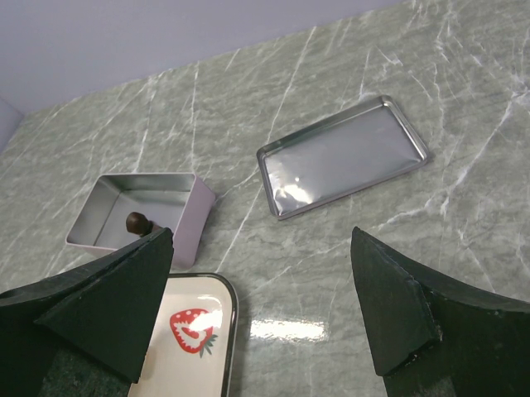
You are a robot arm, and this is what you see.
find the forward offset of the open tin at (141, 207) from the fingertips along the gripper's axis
8.8 in along the approach axis.
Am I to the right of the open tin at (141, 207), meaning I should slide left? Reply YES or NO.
YES
